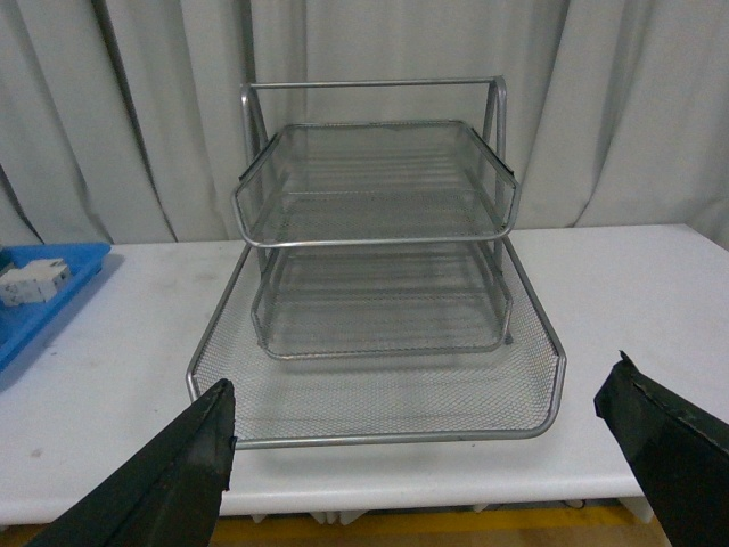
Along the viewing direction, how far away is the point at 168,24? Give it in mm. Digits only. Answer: 588
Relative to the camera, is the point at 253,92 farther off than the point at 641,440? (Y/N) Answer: Y
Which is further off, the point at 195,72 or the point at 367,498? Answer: point at 195,72
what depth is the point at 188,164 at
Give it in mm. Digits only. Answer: 683
